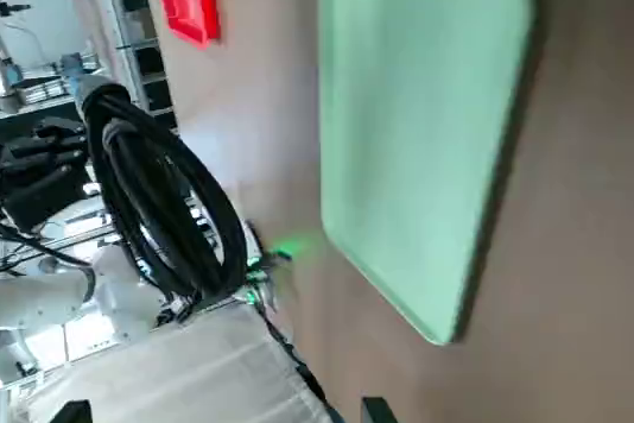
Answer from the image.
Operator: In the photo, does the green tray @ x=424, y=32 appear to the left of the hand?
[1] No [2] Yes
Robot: 1
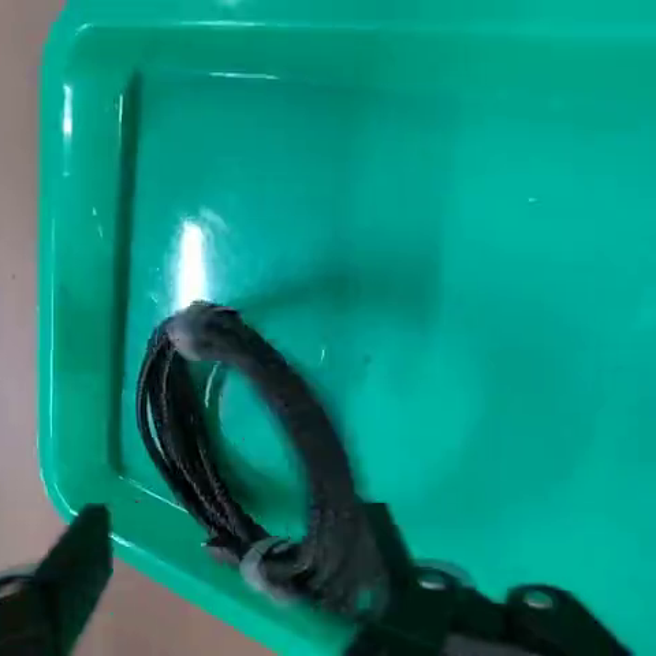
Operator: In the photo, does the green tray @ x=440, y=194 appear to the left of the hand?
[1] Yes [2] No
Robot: 2
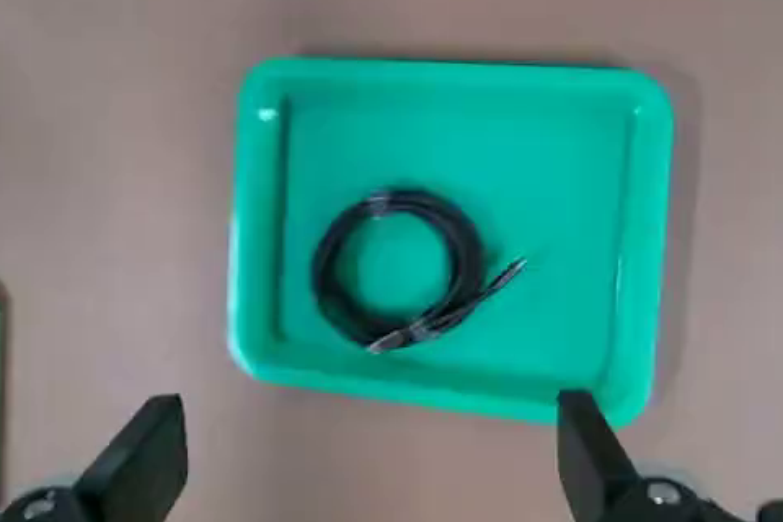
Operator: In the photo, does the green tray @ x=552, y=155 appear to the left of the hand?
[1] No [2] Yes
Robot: 1
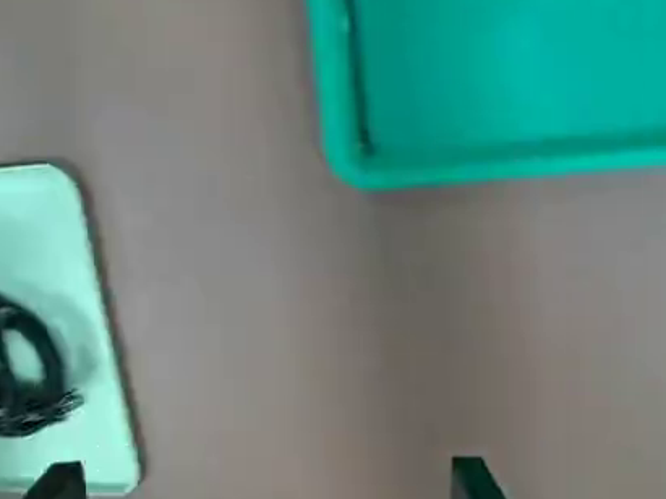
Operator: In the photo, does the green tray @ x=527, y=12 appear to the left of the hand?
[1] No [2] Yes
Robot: 1
